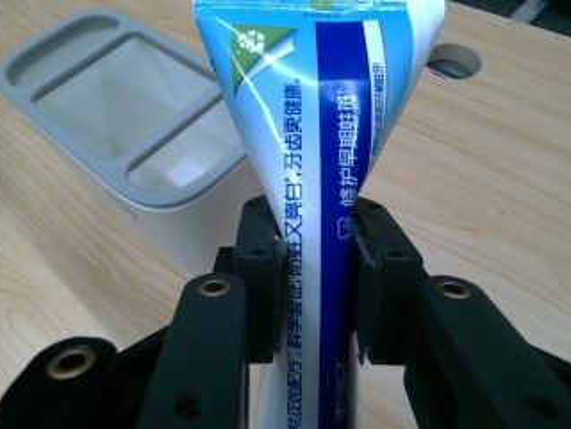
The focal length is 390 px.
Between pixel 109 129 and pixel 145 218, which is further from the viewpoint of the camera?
pixel 109 129

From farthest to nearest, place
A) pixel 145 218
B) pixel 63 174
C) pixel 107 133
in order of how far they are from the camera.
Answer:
pixel 63 174, pixel 107 133, pixel 145 218

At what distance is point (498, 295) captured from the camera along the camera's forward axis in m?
0.235

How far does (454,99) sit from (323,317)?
0.960 ft

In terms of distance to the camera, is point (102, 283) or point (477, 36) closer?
point (102, 283)

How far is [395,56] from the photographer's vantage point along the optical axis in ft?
0.254

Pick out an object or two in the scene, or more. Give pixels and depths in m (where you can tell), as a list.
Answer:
- tube (322, 179): 0.080 m
- holder (140, 134)

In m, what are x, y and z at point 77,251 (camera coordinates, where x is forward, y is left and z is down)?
(0.267, 0.145, 0.026)

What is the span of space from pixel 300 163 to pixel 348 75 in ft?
0.064

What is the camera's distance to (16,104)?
0.184m

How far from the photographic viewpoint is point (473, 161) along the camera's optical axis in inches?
11.29

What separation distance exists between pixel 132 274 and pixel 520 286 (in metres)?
0.245

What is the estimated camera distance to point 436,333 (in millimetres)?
64

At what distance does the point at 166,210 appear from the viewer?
14.8 cm

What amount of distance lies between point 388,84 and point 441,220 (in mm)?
206

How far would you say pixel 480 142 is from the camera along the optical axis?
296mm

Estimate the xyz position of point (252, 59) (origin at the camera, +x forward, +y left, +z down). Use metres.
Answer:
(0.076, 0.007, -0.030)

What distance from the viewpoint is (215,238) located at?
0.182 meters
